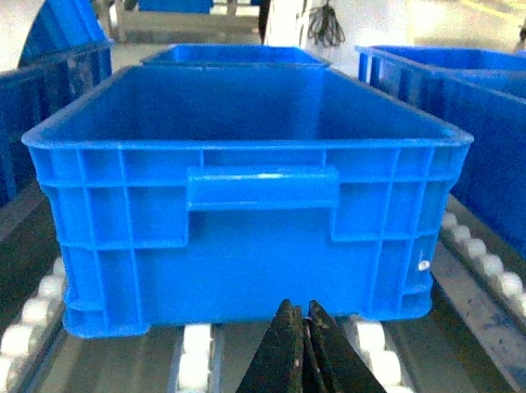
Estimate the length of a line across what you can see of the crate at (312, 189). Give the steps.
Real span ≈ 29.2 cm
Opposite edges: (52, 205), (455, 181)
Span in pixels = √((455 − 52)² + (205 − 181)²) = 404 px
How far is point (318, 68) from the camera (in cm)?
68.7
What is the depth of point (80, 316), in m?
0.341
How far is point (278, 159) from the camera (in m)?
0.297
